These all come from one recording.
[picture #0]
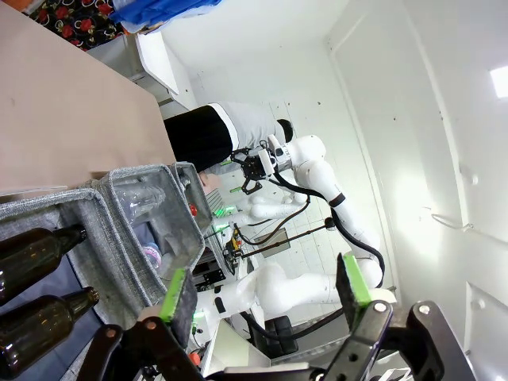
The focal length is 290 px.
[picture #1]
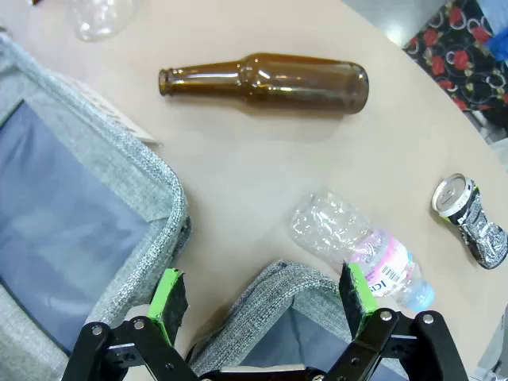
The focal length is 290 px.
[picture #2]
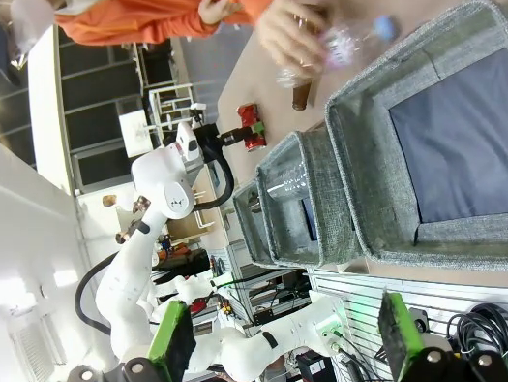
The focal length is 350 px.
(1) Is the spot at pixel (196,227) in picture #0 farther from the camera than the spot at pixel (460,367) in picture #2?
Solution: Yes.
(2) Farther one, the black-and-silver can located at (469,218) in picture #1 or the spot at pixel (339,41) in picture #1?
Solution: spot at pixel (339,41) in picture #1
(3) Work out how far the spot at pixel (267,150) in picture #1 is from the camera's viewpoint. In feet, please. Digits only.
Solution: 0.9
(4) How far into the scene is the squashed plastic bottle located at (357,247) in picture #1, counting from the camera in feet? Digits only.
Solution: 0.8
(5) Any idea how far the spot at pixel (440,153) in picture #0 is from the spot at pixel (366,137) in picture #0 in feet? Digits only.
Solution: 4.8
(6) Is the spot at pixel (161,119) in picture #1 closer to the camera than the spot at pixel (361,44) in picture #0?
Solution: Yes.
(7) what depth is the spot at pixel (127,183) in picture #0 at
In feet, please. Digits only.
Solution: 1.8
